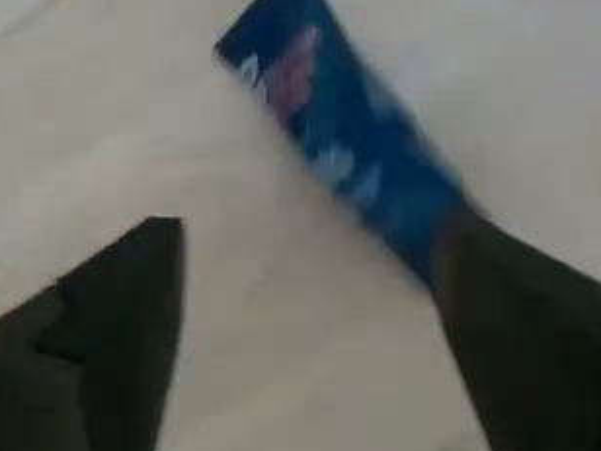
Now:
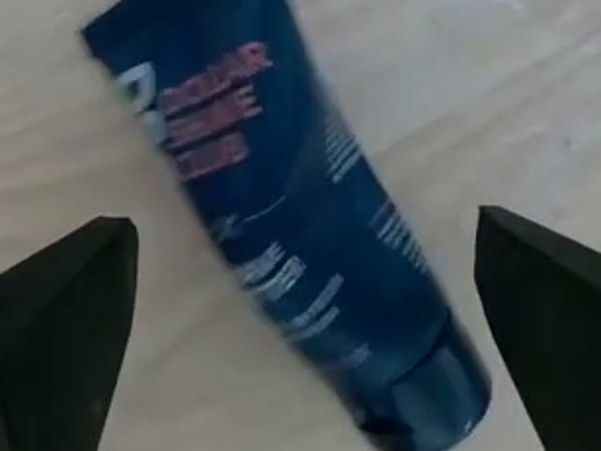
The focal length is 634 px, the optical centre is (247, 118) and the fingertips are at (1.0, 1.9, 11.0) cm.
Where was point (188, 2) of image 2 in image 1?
[272, 16]
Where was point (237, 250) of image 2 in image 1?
[314, 149]
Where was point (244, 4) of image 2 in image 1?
[304, 13]
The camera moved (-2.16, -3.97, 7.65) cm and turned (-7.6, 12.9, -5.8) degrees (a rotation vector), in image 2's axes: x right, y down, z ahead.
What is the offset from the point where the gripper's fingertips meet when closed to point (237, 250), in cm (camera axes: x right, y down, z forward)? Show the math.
Same point in image 1: (314, 149)
Lens distortion: small
Without the rotation = (314, 149) rotated by (7.6, -12.9, 5.8) degrees = (171, 64)
Shift in y = 64 - 250 = -186 px
Pixels from centre = 64 - 118 = -54 px
Depth = (focal length * move down - pixels from centre * move ahead) / shift = (634 * (-3.97) - (-54) * 7.65) / (-186) = (-2516.98 - (-413.1)) / (-186) = -2103.88 / (-186) = 11.3 cm
Right of the camera = (x - centre x) * depth / focal length = (237 - 247) * 11.3 / 634 = -0.2 cm
Down from the camera = (y - centre y) * depth / focal length = (250 - 118) * 11.3 / 634 = 2.4 cm
From the fingertips = (right, down, depth) - fingertips = (-0.2, 2.4, 11.3) - (1.0, 1.9, 11.0) = (-1.2, 0.5, 0.3) cm
Between the fingers? yes
